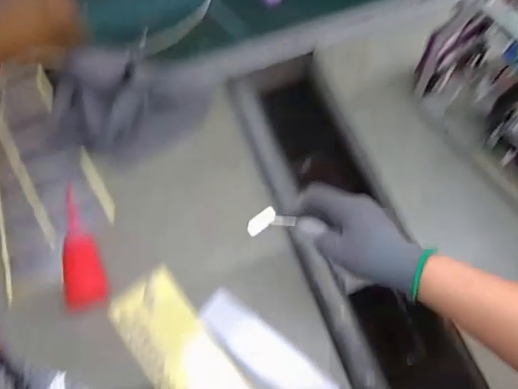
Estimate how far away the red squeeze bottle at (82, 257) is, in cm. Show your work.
Edge pixels: (68, 188), (83, 309)
True size ≈ 15.9 cm
Size in the image = √((83 − 68)² + (309 − 188)²) = 122 px
Focal length ≈ 450 px
Depth = focal length × true size / size in the image = 450 × 15.9 / 122 = 58.6 cm
